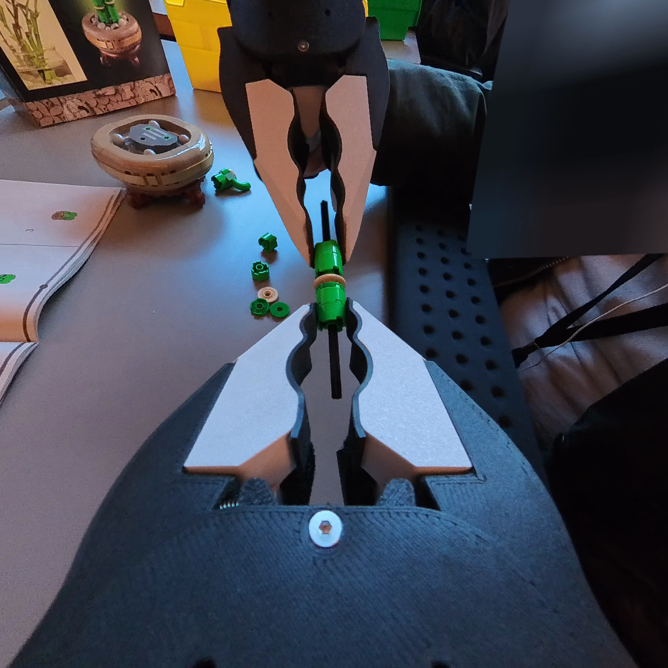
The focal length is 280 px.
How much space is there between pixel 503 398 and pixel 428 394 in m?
0.148

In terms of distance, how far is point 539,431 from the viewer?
10.70 inches

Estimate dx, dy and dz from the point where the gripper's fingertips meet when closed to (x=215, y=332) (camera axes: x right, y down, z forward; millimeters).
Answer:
(-93, 13, 68)

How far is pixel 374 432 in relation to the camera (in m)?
0.072

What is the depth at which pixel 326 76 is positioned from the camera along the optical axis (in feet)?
0.533

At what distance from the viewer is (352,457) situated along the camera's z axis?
0.585ft

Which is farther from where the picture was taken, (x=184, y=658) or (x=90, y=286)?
(x=90, y=286)

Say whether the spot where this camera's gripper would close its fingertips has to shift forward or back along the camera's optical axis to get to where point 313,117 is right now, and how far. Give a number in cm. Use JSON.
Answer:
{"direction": "forward", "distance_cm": 3.0}

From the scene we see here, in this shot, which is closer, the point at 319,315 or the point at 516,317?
the point at 319,315

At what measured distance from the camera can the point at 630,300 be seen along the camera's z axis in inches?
8.37

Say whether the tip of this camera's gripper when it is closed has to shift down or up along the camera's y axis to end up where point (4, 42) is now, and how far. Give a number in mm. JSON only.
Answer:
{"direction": "up", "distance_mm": 287}

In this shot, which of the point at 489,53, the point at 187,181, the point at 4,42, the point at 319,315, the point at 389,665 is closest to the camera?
the point at 389,665

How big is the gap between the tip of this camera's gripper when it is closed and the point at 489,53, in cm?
104.6

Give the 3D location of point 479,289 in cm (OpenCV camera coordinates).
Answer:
(13.2, -4.0, 25.3)

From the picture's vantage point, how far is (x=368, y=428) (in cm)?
7.3

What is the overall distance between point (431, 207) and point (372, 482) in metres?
0.288

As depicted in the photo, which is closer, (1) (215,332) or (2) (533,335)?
(1) (215,332)

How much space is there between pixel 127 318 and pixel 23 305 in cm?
6.2

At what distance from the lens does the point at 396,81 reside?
0.850 feet

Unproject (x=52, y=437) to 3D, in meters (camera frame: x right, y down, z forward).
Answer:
(-0.170, 0.062, 0.169)

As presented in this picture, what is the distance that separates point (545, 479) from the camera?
0.548 ft

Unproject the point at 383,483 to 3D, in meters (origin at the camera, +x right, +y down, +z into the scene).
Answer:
(0.013, 0.039, 0.074)

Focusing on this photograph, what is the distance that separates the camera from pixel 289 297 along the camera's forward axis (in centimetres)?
24.9

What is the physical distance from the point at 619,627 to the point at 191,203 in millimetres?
526

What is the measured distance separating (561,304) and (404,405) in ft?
0.952

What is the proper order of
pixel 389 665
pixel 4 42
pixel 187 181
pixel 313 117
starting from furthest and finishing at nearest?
pixel 4 42 > pixel 187 181 > pixel 313 117 > pixel 389 665
